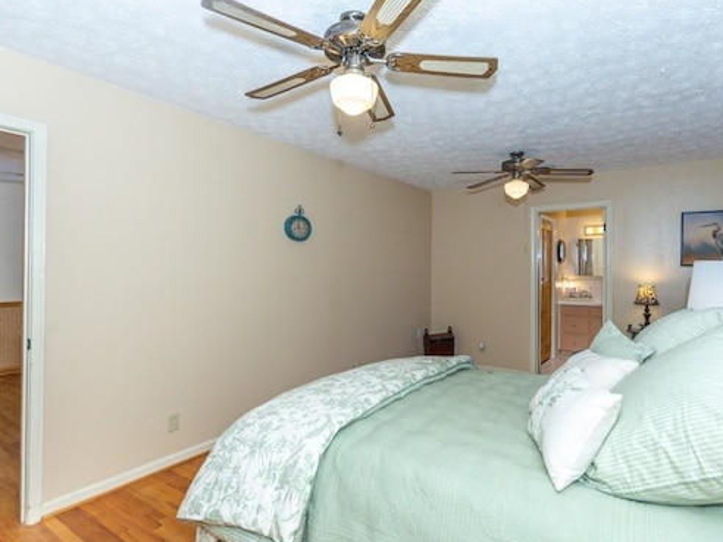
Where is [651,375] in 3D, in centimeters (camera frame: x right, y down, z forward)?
(97, 35, 138)

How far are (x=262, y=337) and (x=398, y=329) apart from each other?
6.67 ft

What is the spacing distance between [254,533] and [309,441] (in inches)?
15.0

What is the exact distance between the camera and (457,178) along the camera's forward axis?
4.93 m

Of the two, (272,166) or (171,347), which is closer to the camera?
(171,347)

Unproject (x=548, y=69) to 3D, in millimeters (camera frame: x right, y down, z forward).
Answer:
(1033, -1107, 2271)

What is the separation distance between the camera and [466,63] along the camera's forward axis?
1.64m

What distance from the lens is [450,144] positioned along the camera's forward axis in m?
3.64

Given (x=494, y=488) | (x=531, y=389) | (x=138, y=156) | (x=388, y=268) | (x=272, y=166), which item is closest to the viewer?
(x=494, y=488)

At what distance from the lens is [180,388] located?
10.2ft

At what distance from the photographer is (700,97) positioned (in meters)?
2.56

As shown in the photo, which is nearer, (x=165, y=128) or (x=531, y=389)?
(x=531, y=389)

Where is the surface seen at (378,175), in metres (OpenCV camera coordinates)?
(0.20, -1.08, 4.83)

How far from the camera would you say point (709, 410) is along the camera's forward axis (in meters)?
1.07

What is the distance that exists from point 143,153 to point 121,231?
529 millimetres

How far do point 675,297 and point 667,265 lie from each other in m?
0.34

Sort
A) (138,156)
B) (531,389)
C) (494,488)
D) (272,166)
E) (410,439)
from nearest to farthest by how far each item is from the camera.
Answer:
(494,488) < (410,439) < (531,389) < (138,156) < (272,166)

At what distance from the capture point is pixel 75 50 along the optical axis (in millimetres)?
2290

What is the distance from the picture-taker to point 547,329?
5859 mm

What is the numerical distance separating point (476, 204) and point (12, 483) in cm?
496

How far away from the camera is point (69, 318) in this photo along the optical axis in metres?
2.57

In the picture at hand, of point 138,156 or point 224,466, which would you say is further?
point 138,156

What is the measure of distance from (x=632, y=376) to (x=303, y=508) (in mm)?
1285
